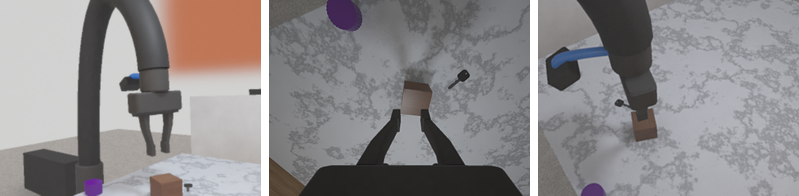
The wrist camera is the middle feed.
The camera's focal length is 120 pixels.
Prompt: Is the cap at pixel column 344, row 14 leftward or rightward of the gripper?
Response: Left

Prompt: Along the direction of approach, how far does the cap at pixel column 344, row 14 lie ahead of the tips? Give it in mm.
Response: 75 mm

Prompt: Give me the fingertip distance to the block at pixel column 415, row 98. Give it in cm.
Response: 5.5 cm

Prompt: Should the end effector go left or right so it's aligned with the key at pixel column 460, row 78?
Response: Right

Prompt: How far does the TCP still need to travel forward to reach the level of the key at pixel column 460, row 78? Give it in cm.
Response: 10.6 cm

